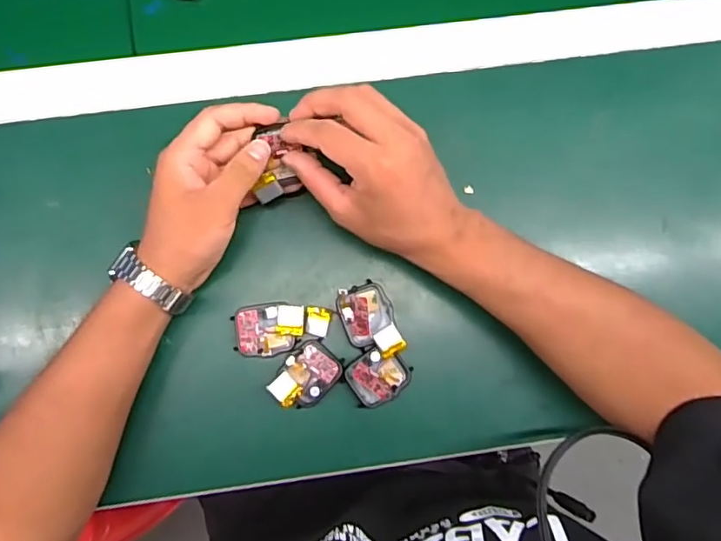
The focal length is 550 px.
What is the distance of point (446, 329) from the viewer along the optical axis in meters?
0.423

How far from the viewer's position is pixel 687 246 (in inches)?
17.36

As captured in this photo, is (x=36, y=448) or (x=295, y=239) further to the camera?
(x=295, y=239)

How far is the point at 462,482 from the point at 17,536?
319 millimetres

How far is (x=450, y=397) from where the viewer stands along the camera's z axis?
1.389 feet

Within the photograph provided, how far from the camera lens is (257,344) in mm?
406

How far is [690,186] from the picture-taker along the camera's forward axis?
0.449 m

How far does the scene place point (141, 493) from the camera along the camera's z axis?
38.7cm

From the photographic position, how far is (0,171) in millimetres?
407

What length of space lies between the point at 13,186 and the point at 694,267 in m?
0.525

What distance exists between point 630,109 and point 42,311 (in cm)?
48.4

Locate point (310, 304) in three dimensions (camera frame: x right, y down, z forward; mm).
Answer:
(-38, 26, 419)

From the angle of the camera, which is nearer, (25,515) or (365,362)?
(25,515)

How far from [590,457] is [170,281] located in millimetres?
472

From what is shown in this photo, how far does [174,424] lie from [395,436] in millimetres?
164

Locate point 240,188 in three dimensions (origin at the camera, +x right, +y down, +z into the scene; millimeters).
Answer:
(-79, -54, 359)

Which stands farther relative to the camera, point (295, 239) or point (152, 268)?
point (295, 239)

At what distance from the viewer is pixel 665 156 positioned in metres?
0.452

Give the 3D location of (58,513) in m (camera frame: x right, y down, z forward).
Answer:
(-0.192, 0.155, 0.345)

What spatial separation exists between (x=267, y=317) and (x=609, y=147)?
301 mm

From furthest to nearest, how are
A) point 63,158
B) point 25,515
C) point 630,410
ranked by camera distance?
1. point 63,158
2. point 630,410
3. point 25,515

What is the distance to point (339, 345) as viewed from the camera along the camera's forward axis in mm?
418

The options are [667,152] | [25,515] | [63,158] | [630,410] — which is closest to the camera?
[25,515]
